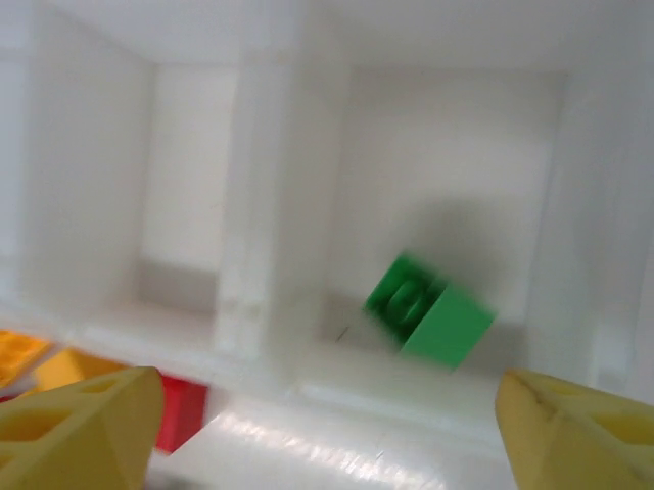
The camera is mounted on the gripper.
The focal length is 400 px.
<question>Slicing the image top to bottom at a point between the green lego at pixel column 436, row 324 and the studded yellow lego at pixel column 21, row 351, would the studded yellow lego at pixel column 21, row 351 be in the left or right half?</question>
<answer>left</answer>
<question>Suppose the lens is sharp at the distance of the studded yellow lego at pixel column 21, row 351. Is the green lego at pixel column 436, row 324 blurry from being behind the focus or in front of the focus?</question>
<answer>in front of the focus</answer>
<question>When the studded yellow lego at pixel column 21, row 351 is dragged toward the photo's centre, which side of it leads, left or right?</question>
<answer>right</answer>
